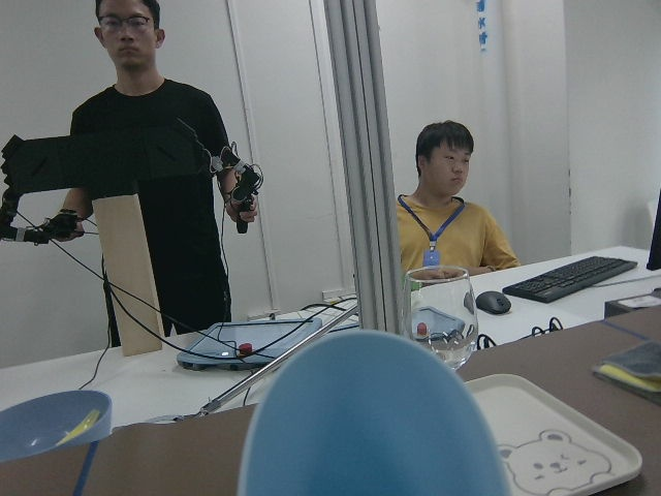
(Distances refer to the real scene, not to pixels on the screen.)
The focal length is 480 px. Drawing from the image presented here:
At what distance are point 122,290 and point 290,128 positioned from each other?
1513mm

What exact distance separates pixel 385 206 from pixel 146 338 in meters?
0.80

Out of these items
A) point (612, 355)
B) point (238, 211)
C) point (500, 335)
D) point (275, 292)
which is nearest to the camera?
point (612, 355)

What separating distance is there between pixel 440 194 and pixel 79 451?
1.43m

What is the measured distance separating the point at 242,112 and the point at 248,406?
197.7 cm

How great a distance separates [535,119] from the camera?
2319 mm

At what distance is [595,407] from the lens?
1.837ft

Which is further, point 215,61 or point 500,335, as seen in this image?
point 215,61

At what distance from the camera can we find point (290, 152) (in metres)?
2.47

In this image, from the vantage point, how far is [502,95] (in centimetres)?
244.2

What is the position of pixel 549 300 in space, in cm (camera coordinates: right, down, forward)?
(55.7, 12.7, 121.6)

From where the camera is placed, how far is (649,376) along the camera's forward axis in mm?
593

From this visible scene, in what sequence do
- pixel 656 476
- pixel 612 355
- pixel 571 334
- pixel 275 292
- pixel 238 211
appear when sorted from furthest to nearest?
pixel 275 292 → pixel 238 211 → pixel 571 334 → pixel 612 355 → pixel 656 476

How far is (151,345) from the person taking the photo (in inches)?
46.48

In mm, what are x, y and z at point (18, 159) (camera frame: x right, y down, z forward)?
(-698, -202, 1067)

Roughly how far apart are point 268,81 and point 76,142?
1.44 m

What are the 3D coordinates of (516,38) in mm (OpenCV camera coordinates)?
(906, -1027, 2327)

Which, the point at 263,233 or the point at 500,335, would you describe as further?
the point at 263,233

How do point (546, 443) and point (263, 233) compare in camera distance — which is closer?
point (546, 443)

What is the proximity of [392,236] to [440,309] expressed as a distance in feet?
0.67

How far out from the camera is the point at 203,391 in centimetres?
93.6

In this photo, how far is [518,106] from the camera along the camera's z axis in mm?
2383

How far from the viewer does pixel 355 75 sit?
23.71 inches
